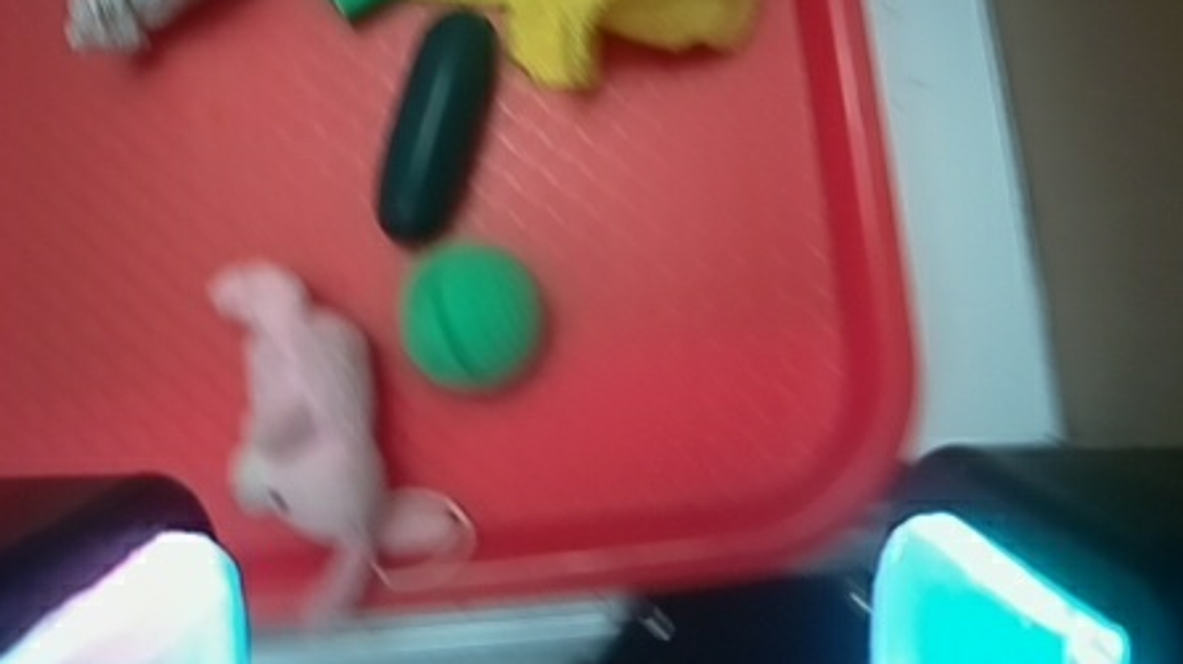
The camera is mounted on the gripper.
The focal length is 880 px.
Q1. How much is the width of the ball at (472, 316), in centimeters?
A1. About 4.0 centimeters

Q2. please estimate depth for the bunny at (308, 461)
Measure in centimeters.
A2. About 23.9 centimeters

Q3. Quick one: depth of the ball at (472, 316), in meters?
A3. About 0.242 meters

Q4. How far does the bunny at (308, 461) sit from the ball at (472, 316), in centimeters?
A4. About 6.0 centimeters

